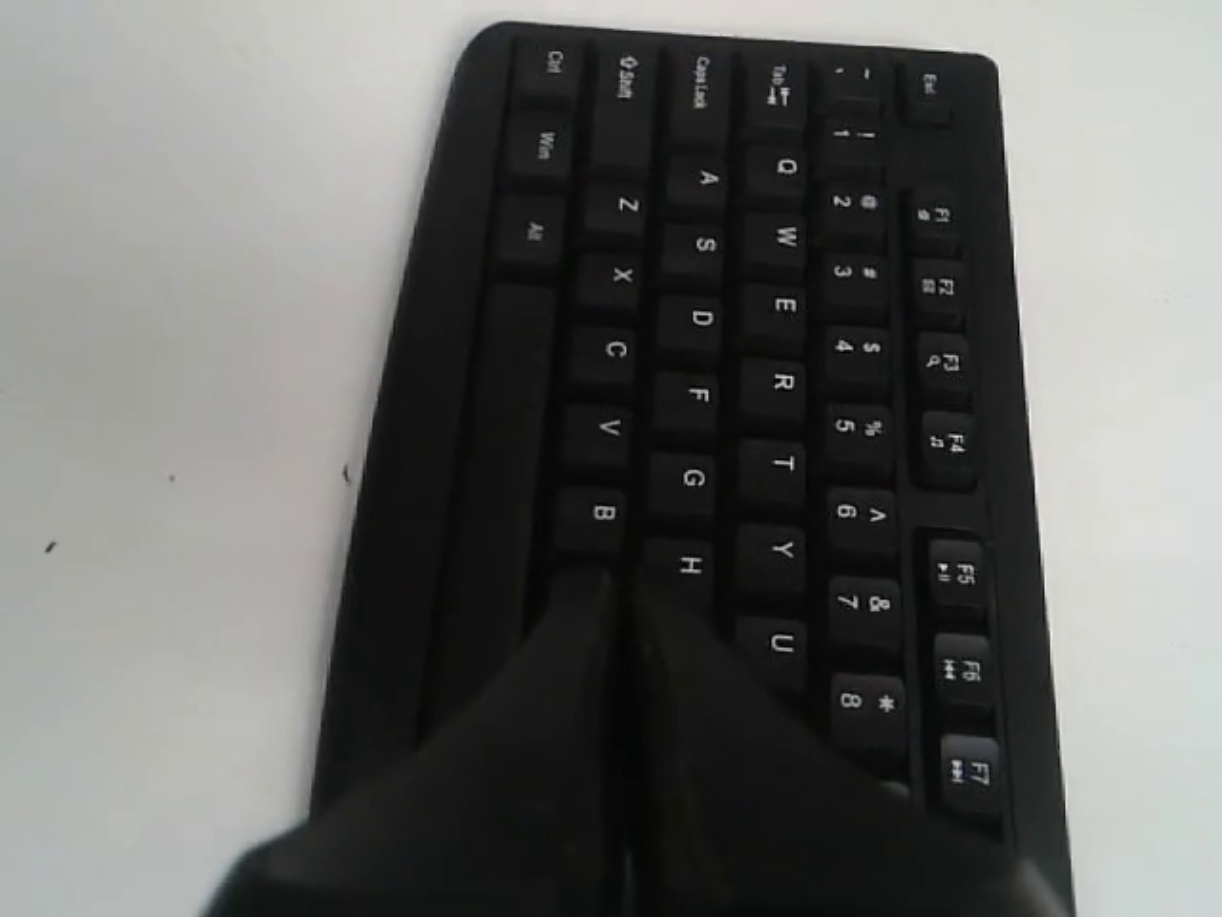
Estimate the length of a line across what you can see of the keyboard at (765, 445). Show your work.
True span ≈ 14.6 cm
Edges: (379, 398), (1031, 478)
Span in pixels = √((1031 − 379)² + (478 − 398)²) = 657 px
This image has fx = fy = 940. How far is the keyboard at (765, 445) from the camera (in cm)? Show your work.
Distance = focal length × true span ÷ span in pixels = 940 × 14.6 ÷ 657 = 20.9 cm
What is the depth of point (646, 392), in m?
0.210
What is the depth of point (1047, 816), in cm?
18.2
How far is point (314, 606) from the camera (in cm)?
21.0
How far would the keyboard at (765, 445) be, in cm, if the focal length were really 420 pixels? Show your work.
Distance = focal length × true span ÷ span in pixels = 420 × 14.6 ÷ 657 = 9.3 cm
